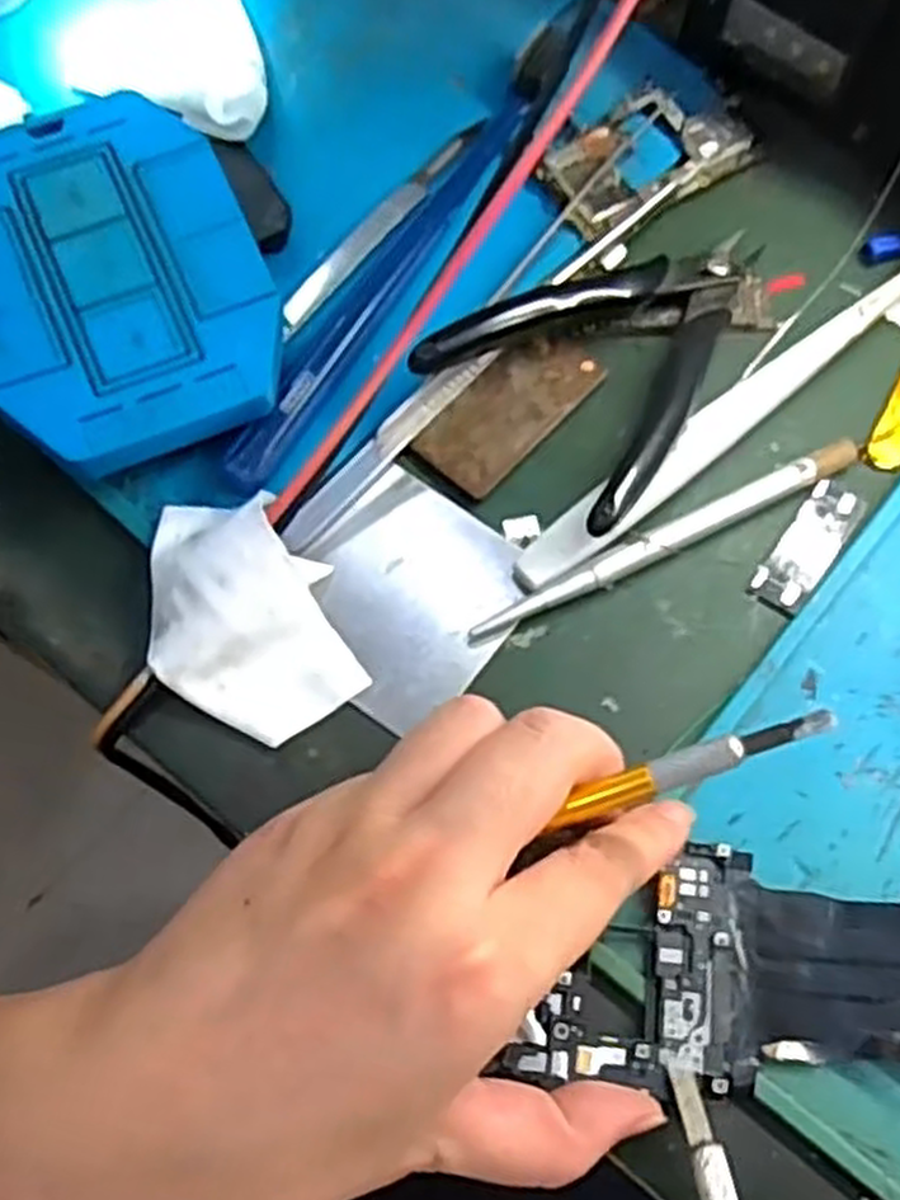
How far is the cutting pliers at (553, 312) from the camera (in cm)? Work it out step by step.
Edges: (409, 369), (751, 284)
Physical size across the view ~ 10.5 cm
Apparent size = sqrt((751 - 409)**2 + (369 - 284)**2) = 352 px
Focal length ~ 1000 px
Distance from the camera = focal length * physical size / apparent size = 1000 * 10.5 / 352 = 29.8 cm
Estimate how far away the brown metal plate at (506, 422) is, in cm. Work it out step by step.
Edges: (574, 344), (440, 480)
Physical size across the view ~ 5.8 cm
Apparent size = sqrt((574 - 440)**2 + (480 - 344)**2) = 191 px
Distance from the camera = focal length * physical size / apparent size = 1000 * 5.8 / 191 = 30.4 cm
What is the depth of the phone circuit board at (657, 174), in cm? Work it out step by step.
Edges: (562, 220), (740, 123)
Physical size across the view ~ 6.5 cm
Apparent size = sqrt((740 - 562)**2 + (220 - 123)**2) = 203 px
Distance from the camera = focal length * physical size / apparent size = 1000 * 6.5 / 203 = 32.0 cm
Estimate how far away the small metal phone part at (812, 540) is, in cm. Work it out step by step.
Edges: (849, 491), (768, 608)
Physical size across the view ~ 4.2 cm
Apparent size = sqrt((849 - 768)**2 + (608 - 491)**2) = 142 px
Distance from the camera = focal length * physical size / apparent size = 1000 * 4.2 / 142 = 29.6 cm
